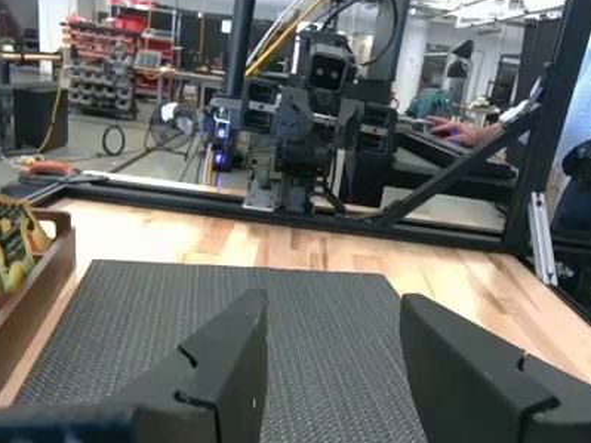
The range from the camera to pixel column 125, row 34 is 396.6 centimeters.
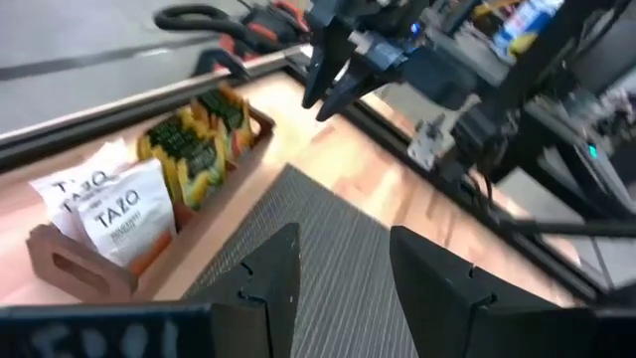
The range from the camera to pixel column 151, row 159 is 24.8 centimeters.
